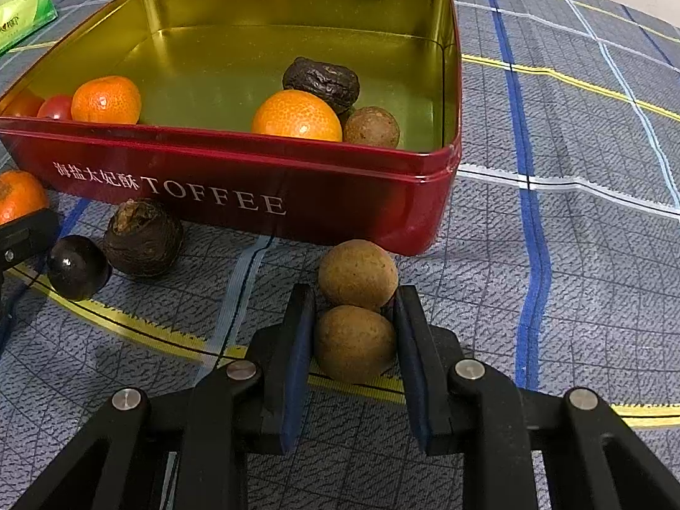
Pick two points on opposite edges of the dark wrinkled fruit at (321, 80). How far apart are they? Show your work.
Actual size: about 3.6 cm
Edge pixels: (290, 66), (357, 97)
Size in pixels = sqrt((357 - 290)^2 + (97 - 66)^2) = 74 px
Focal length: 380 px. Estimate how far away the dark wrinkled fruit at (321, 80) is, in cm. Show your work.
Distance = focal length * actual size / size in pixels = 380 * 3.6 / 74 = 18.5 cm
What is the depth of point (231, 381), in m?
0.073
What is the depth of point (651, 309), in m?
0.122
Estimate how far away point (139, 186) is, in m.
0.139
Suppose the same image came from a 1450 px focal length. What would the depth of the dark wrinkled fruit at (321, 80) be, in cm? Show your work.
Distance = focal length * actual size / size in pixels = 1450 * 3.6 / 74 = 70.5 cm
